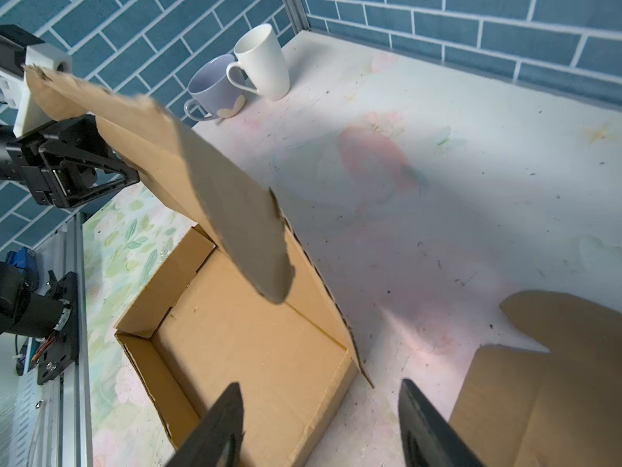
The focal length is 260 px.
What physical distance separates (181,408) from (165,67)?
0.665 m

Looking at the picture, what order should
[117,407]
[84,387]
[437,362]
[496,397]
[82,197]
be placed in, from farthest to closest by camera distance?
1. [84,387]
2. [117,407]
3. [82,197]
4. [437,362]
5. [496,397]

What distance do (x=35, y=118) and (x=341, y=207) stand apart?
34.4 centimetres

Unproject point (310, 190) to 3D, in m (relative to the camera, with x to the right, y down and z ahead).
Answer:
(0.001, -0.060, 0.404)

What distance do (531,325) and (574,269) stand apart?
0.065 m

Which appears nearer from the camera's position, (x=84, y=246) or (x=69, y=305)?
(x=69, y=305)

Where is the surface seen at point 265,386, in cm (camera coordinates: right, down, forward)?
(-5.0, 15.8, 28.4)

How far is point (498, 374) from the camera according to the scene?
212 millimetres

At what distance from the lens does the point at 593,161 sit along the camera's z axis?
270mm

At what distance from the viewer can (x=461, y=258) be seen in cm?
27.2

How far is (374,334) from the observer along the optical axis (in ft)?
0.880

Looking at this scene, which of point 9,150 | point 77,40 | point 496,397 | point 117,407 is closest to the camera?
point 496,397

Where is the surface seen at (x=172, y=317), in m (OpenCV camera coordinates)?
(-0.202, 0.116, 0.384)

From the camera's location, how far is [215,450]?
6.8cm

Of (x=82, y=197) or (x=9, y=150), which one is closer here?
(x=9, y=150)

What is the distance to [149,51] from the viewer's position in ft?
1.956

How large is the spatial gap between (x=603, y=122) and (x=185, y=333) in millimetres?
555

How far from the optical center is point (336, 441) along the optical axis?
0.234 meters

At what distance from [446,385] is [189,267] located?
0.354 m

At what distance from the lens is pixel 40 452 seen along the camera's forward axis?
1.170ft

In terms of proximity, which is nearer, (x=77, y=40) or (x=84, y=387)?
(x=84, y=387)

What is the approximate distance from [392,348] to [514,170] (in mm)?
234

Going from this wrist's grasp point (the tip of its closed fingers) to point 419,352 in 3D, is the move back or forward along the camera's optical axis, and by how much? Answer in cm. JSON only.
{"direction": "forward", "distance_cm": 15.3}

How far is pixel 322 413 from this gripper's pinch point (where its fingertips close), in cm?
15.0

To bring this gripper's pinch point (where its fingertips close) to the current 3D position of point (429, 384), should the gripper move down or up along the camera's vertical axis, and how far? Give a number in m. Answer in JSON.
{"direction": "down", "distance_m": 0.072}

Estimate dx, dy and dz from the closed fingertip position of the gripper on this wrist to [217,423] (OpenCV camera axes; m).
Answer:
(-0.027, -0.005, -0.020)

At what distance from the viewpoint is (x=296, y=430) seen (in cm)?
25.1
